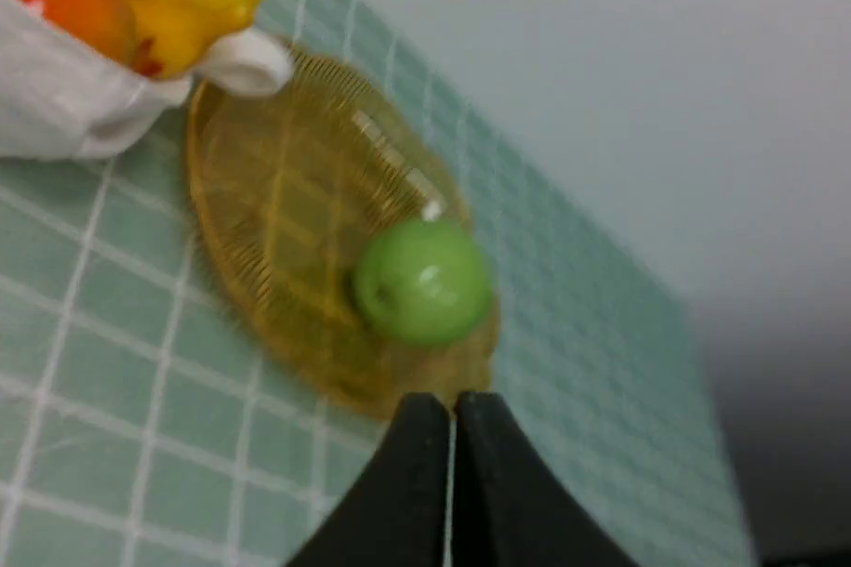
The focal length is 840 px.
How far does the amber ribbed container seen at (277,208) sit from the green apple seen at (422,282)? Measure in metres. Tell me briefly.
Around 0.080 m.
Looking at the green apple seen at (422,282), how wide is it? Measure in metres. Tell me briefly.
Looks like 0.067 m.
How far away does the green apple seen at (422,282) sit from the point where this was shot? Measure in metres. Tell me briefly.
I'd say 0.395 m.
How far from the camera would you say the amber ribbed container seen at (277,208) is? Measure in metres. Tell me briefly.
The camera is 0.407 m from the amber ribbed container seen at (277,208).
